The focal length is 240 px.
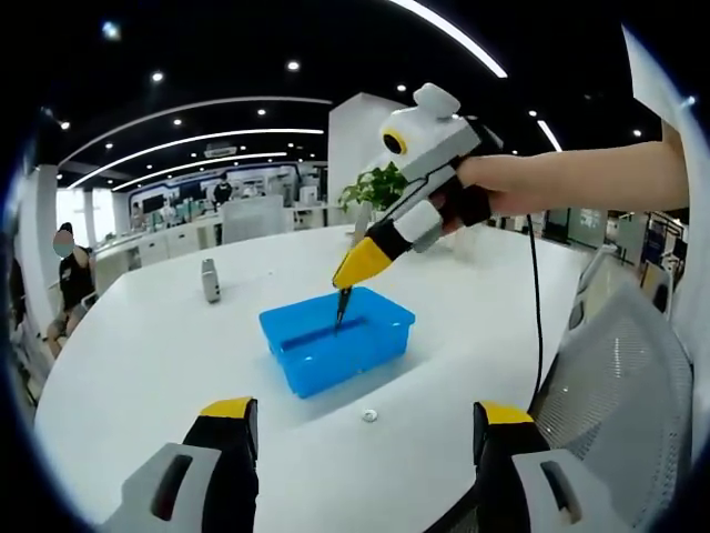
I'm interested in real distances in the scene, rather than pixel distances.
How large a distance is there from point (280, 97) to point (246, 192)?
2322 mm

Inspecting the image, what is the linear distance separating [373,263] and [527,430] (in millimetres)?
150

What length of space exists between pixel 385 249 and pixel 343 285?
1.78 inches

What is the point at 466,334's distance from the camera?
1.108 ft

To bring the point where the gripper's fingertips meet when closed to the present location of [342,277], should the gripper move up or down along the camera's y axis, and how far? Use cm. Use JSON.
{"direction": "up", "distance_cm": 6.8}

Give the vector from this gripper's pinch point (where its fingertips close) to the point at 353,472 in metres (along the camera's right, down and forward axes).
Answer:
(-0.016, 0.094, 0.036)

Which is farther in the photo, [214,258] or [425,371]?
[214,258]

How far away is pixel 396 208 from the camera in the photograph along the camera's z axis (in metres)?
0.21

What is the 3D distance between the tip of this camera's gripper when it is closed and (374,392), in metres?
0.14

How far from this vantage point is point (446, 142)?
0.15 m

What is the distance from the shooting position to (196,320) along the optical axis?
354 millimetres

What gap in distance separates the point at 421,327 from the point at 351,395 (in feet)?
0.57

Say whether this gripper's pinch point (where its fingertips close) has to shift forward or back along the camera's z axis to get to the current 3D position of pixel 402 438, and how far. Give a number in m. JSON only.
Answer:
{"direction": "forward", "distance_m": 0.069}

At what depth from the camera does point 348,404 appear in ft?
0.73

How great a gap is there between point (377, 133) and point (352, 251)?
2.96 m

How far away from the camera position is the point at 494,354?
0.950 feet

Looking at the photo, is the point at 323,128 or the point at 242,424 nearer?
the point at 242,424

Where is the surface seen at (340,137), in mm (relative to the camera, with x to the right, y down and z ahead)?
(-385, -2100, 2731)

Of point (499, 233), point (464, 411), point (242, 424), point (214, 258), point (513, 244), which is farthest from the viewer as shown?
point (499, 233)

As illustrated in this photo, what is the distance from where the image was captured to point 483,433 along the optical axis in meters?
0.08

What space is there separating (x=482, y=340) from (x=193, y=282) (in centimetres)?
69.6

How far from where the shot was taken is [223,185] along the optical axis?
3.84 meters

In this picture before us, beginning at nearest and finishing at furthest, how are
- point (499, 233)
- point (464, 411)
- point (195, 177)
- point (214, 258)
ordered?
1. point (464, 411)
2. point (214, 258)
3. point (499, 233)
4. point (195, 177)

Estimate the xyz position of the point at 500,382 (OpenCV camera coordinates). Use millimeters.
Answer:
(165, 115, 240)

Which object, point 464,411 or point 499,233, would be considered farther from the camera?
point 499,233

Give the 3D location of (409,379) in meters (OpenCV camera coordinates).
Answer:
(0.049, 0.105, 0.258)

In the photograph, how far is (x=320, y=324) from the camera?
33.6cm
